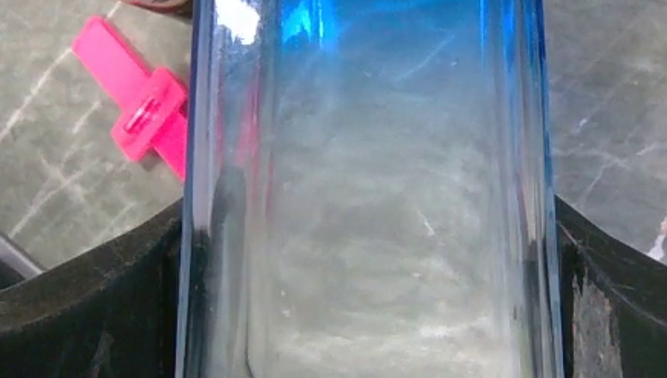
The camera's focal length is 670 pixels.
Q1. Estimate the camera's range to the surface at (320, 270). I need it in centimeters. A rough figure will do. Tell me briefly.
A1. About 11 cm from the camera.

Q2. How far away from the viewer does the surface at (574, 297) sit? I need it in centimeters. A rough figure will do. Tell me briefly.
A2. Looks like 10 cm.

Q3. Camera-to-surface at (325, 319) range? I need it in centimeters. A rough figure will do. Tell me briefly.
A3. 11 cm.

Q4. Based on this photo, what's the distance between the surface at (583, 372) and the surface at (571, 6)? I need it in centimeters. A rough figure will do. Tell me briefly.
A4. Roughly 22 cm.

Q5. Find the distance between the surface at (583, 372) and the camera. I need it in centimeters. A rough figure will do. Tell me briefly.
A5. I'd estimate 10 cm.

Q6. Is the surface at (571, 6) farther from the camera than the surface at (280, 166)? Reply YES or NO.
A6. YES

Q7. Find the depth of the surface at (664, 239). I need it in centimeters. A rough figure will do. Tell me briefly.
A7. 26 cm, roughly.

